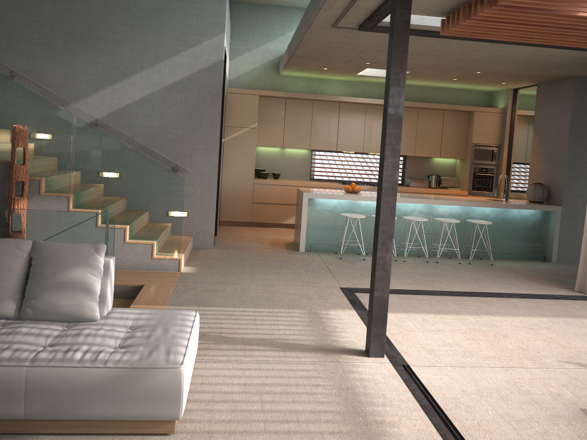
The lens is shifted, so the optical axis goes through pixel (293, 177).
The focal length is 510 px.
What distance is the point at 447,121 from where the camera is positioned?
10.0 metres

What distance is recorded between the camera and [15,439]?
2598 millimetres

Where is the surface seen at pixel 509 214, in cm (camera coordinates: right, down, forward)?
(345, 59, 809)

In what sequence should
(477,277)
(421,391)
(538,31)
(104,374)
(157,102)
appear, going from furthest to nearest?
(157,102) → (477,277) → (538,31) → (421,391) → (104,374)

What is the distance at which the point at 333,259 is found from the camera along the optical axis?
7267 millimetres

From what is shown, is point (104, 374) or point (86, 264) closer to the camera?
point (104, 374)

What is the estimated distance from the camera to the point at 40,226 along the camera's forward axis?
386cm

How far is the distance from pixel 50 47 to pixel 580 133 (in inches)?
315

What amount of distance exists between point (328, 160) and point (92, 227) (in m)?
6.92

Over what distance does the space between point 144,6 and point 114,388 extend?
19.1 ft

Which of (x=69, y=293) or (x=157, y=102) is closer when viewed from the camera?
(x=69, y=293)

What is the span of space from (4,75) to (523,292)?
6579 mm

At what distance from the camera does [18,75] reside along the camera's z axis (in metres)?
7.02

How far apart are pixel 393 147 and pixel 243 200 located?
5980 millimetres

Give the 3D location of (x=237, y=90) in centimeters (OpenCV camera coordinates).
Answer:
(-104, -160, 935)

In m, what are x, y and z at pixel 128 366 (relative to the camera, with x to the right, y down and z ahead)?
(-0.86, 0.98, 2.63)

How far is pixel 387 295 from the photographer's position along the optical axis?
3.88 metres

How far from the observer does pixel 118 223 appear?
6002 mm

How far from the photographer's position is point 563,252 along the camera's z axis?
8050 millimetres

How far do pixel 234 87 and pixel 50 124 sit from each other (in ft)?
15.0

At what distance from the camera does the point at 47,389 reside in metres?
2.58

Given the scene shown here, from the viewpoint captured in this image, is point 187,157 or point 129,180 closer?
point 129,180

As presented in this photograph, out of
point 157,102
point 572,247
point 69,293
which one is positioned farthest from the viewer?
point 572,247
